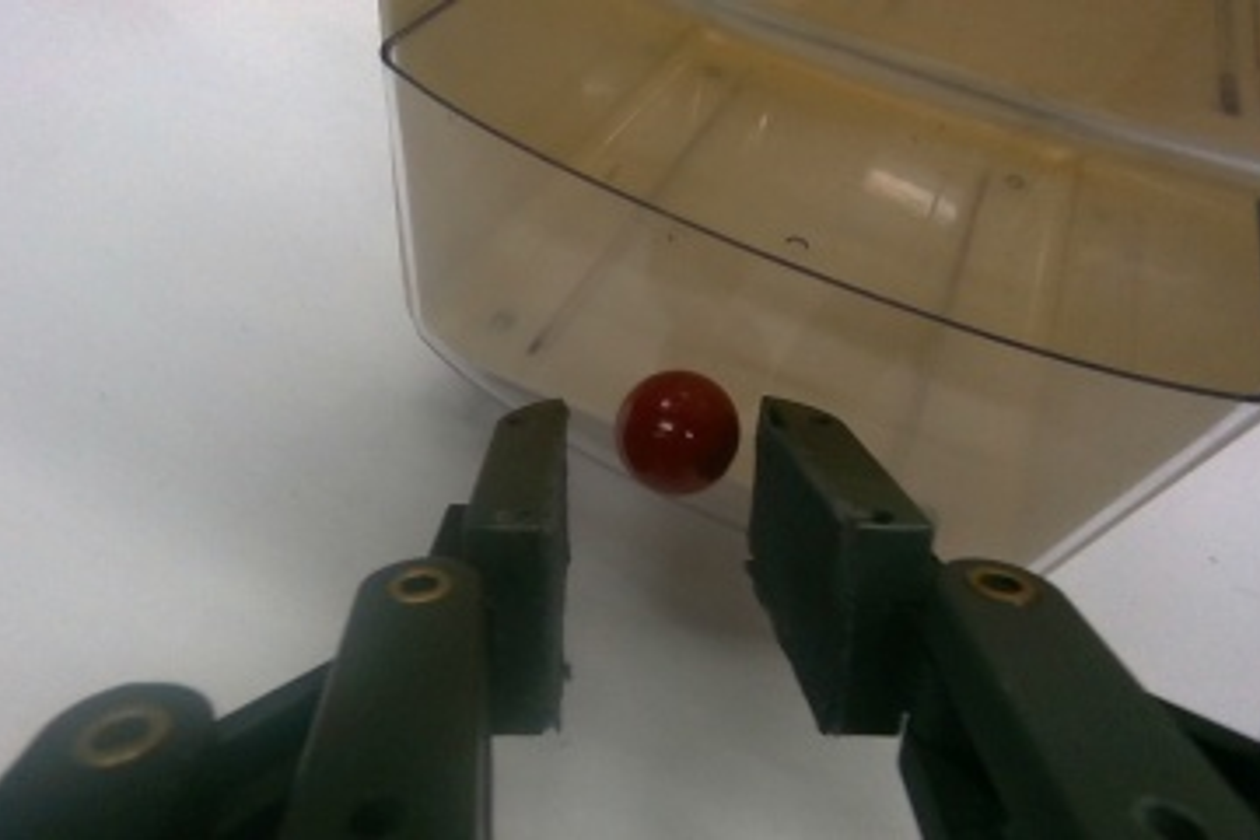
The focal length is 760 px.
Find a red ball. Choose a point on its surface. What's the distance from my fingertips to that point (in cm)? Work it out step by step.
Where the fingertips would meet: at (653, 463), depth ~ 11.2 cm
Red ball: at (680, 418), depth ~ 8.4 cm
Ahead = object depth - fingertip depth = 8.4 - 11.2 = -2.8 cm
Right of the fingertips ~ 0.1 cm
Down from the fingertips ~ -0.7 cm
Total distance = sqrt(ahead**2 + right**2 + down**2) = sqrt((-2.8)**2 + 0.1**2 + (-0.7)**2) = 2.9 cm
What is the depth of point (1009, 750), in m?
0.055
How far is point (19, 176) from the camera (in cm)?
20.1
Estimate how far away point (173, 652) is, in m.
0.134
